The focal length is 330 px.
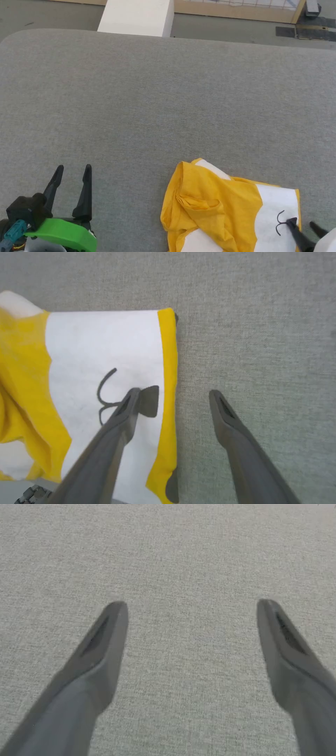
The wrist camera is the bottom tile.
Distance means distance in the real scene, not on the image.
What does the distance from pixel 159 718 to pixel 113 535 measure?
18.3 cm

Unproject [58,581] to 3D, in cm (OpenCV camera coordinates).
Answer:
(-8.7, -3.9, 26.3)

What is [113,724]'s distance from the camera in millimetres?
195

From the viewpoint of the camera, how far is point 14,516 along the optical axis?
0.32m

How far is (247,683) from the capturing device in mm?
215

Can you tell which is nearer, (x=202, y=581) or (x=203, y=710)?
(x=203, y=710)

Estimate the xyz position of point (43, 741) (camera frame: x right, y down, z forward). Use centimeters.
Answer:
(-2.4, 2.1, 6.6)

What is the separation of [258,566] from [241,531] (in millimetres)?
61

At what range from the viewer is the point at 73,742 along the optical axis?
0.07 m

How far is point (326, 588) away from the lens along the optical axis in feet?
0.92

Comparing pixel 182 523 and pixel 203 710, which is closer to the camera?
pixel 203 710

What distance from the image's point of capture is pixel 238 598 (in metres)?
0.26

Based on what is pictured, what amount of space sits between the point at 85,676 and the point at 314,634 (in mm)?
209

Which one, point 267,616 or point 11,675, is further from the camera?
point 11,675

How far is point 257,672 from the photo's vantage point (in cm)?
22.0

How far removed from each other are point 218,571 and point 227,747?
5.83 inches

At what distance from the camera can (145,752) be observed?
0.616ft

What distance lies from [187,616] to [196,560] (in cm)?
7.0

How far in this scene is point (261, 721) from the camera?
0.20 metres

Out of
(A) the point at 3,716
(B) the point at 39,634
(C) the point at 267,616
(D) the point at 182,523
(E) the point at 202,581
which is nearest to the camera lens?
(C) the point at 267,616

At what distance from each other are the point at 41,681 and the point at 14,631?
0.153ft

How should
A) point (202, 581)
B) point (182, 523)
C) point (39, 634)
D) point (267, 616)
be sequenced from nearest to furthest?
point (267, 616), point (39, 634), point (202, 581), point (182, 523)

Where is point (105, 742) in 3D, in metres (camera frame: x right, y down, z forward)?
(-0.034, 0.061, 0.189)
